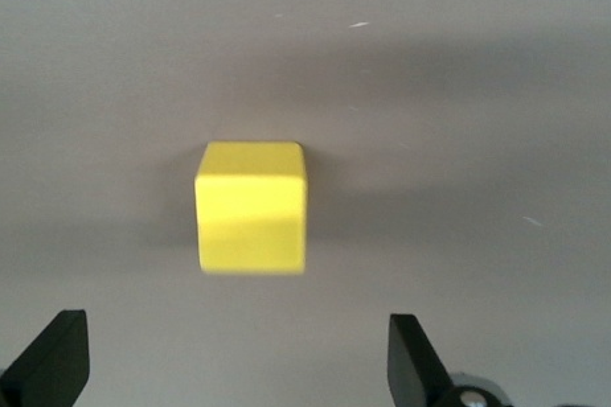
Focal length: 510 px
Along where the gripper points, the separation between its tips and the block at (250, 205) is 2.6in.
